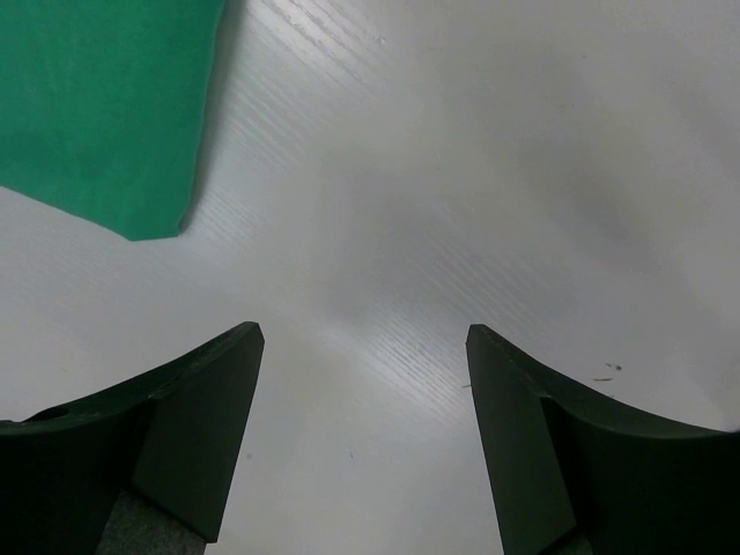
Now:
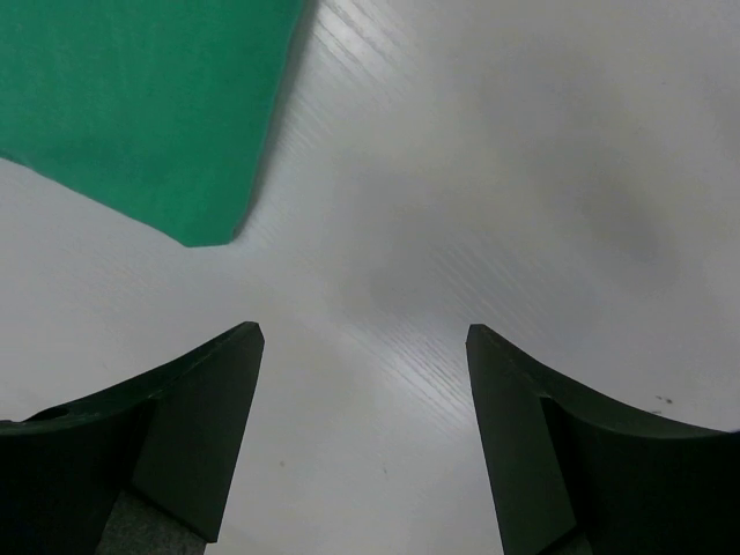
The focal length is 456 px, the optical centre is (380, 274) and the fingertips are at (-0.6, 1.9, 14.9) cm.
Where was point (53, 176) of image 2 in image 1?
out of view
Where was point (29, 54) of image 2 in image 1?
out of view
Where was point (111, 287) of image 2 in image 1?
[59, 286]
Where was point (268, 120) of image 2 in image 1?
[203, 113]
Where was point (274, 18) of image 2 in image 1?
[197, 9]
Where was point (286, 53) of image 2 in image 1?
[214, 43]
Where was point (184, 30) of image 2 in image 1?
[106, 23]
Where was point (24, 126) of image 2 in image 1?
out of view
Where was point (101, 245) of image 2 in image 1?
[44, 244]
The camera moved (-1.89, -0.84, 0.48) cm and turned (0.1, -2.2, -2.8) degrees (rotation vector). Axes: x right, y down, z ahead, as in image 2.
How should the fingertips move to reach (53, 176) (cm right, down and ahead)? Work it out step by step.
Match in image 1: out of view, so can't triangulate
Depth by eye ≈ 21.7 cm
Right of the camera ≈ -15.8 cm
Down from the camera ≈ -4.7 cm
Offset = (right, down, depth) - fingertips = (-15.8, -4.7, 21.7) - (-0.6, 1.9, 14.9) = (-15.2, -6.6, 6.8) cm
Is that point where the fingertips would close? no
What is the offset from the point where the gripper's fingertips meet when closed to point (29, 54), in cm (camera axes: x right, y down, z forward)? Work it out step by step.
Match in image 1: out of view, so can't triangulate
Depth by eye ≈ 18.9 cm
Right of the camera ≈ -14.8 cm
Down from the camera ≈ -9.2 cm
Offset = (right, down, depth) - fingertips = (-14.8, -9.2, 18.9) - (-0.6, 1.9, 14.9) = (-14.2, -11.1, 4.0) cm
Is that point where the fingertips would close? no
